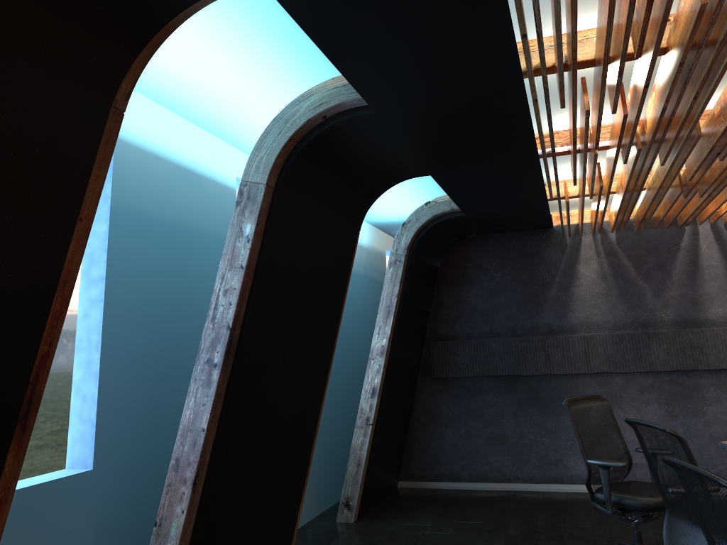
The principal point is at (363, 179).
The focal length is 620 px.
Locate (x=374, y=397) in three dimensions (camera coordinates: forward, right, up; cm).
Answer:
(648, 11, -228)

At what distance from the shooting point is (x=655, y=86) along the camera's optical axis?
3631 millimetres

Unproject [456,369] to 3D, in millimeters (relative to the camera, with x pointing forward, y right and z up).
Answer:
(7862, 1179, -2403)

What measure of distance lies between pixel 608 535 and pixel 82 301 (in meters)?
4.86

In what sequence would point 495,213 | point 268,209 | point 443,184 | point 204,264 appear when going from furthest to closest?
point 495,213
point 443,184
point 204,264
point 268,209

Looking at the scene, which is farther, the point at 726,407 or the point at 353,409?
the point at 353,409

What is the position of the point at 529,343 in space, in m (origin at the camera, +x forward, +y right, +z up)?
(7.67, 2.04, -2.03)

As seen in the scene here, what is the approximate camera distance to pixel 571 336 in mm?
7540

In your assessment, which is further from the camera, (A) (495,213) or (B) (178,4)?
(A) (495,213)

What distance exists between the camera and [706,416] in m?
6.92

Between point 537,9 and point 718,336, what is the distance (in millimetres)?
6202

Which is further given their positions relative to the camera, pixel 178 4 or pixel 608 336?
pixel 608 336

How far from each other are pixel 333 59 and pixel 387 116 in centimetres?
84

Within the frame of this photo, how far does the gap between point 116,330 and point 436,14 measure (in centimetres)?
290

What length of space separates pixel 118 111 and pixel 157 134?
2.29m

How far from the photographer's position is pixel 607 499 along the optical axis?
4.50 metres

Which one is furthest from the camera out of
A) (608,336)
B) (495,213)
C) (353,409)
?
(353,409)

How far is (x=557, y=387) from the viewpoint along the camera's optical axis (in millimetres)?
7468

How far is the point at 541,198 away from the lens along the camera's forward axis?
6119 mm

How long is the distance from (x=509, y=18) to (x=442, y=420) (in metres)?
6.30

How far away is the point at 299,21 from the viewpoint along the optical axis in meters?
2.66

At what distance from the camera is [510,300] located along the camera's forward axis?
7.88 metres

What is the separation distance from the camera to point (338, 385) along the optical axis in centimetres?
760
